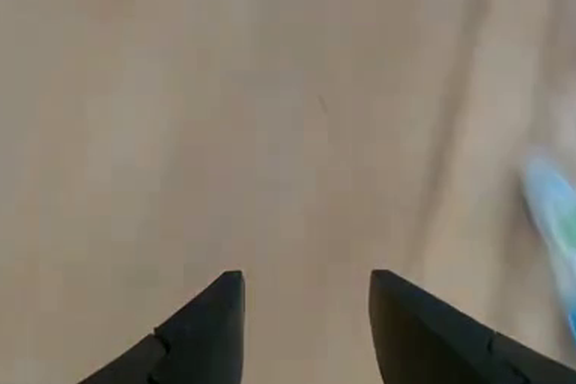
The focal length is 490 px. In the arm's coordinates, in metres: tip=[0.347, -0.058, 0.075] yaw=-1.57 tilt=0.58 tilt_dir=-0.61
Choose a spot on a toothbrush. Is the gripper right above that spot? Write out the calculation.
Toothbrush: at (561, 207)
Going straight down, the gripper lands at: (214, 275)
Error right in the image ≈ 0.173 m
Error up in the image ≈ 0.031 m
Image right, in the arm's axes = (cos(yaw), sin(yaw)) = (cos(-1.57), sin(-1.57)) = (0.001, -1.000)
Image up, in the arm's axes = (-sin(yaw), cos(yaw)) = (1.000, 0.001)
Move = error right * image right + error up * image up = 0.173 * (0.001, -1.000) + 0.031 * (1.000, 0.001) = (0.031, -0.173) m
New position = tip + move = (0.347, -0.058) + (0.031, -0.173) = (0.378, -0.231) m
Distance to move = sqrt(0.031^2 + (-0.173)^2) = 0.176 m
Lined up (within 0.02 m)? 0.176 >= 0.02, so no
